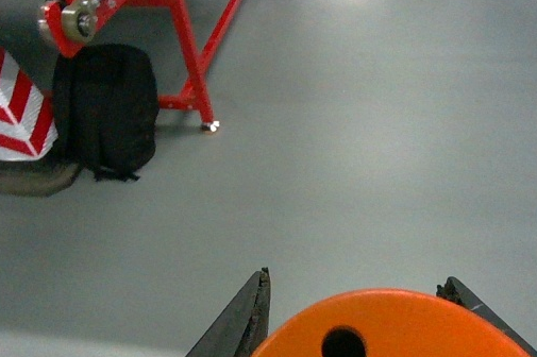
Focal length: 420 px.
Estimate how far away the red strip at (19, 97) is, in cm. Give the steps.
True size ≈ 14.1 cm
Edges: (14, 115), (26, 75)
Apparent size = √((26 − 14)² + (115 − 75)²) = 42 px
Distance = focal length × true size ÷ apparent size = 420 × 14.1 ÷ 42 = 141.0 cm
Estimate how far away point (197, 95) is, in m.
1.578
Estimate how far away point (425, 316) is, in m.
0.066
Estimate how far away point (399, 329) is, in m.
0.065
